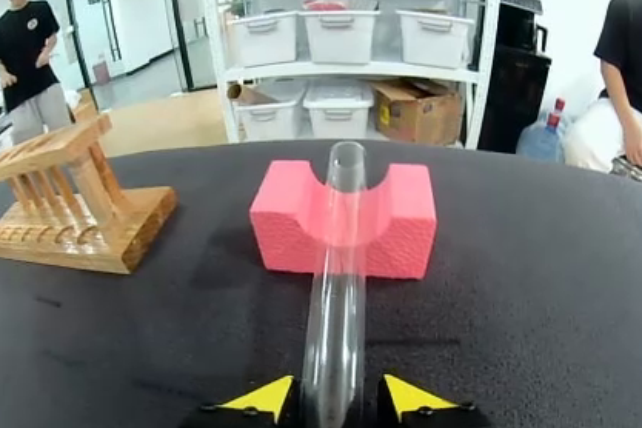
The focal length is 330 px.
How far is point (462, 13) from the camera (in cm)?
124.9
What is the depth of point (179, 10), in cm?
222.0
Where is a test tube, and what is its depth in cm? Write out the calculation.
Pixel: (333, 367)
Edge pixels: (301, 374), (363, 378)
Apparent size = sqrt((363 - 301)^2 + (378 - 374)^2) = 62 px
Physical size ≈ 2.1 cm
Distance = focal length * physical size / apparent size = 330 * 2.1 / 62 = 11.2 cm
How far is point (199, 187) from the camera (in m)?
0.217
